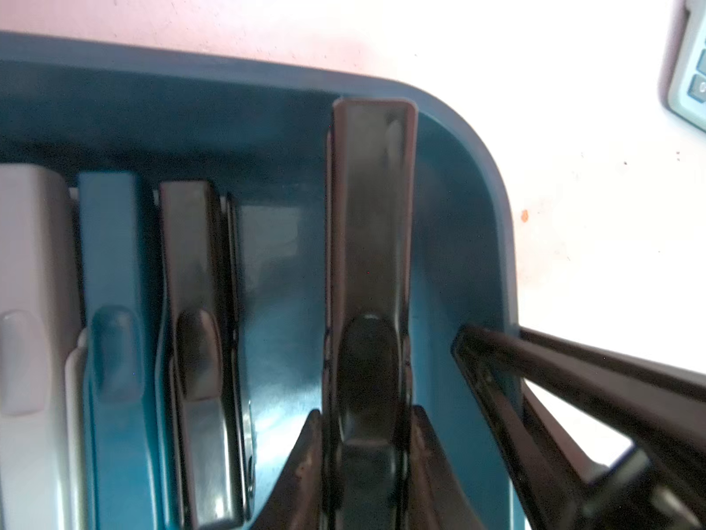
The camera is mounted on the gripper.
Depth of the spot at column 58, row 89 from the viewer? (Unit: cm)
~9.2cm

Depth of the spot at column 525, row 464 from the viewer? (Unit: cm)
~9.8cm

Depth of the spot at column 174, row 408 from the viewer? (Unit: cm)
~12.0cm

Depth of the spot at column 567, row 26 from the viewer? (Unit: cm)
~19.3cm

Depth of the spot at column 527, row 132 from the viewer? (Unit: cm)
~18.8cm

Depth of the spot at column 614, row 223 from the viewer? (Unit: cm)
~20.6cm

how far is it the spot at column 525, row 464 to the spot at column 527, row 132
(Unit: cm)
~17.6cm

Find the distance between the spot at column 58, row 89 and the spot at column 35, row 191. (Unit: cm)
~3.5cm

